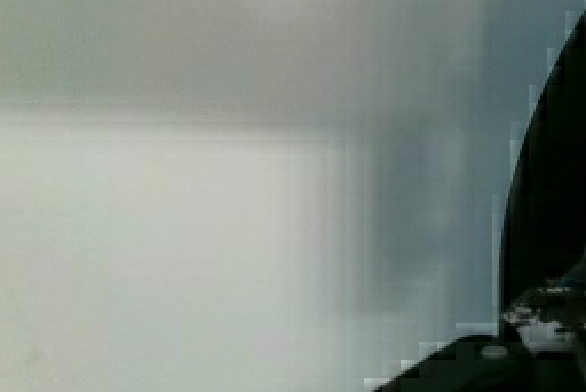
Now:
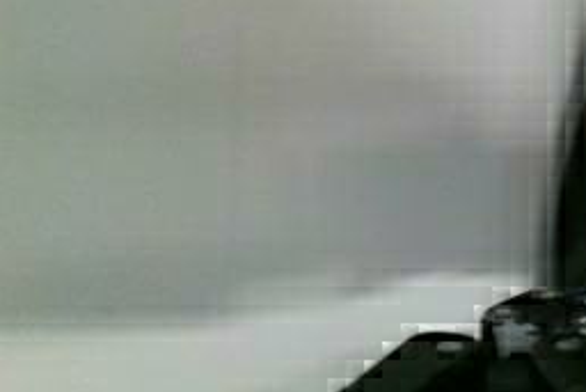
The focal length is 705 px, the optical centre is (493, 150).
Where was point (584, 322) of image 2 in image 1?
on the gripper
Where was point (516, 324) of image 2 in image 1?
on the gripper
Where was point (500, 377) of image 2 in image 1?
on the gripper
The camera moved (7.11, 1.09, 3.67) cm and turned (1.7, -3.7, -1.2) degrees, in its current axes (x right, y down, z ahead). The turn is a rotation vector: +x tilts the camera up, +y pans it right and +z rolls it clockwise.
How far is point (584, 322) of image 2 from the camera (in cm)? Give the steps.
Match in image 1: it moves with the camera, so can't triangulate
Estimated depth: about 12.1 cm
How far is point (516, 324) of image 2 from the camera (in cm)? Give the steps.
Match in image 1: it moves with the camera, so can't triangulate
Estimated depth: about 11.9 cm
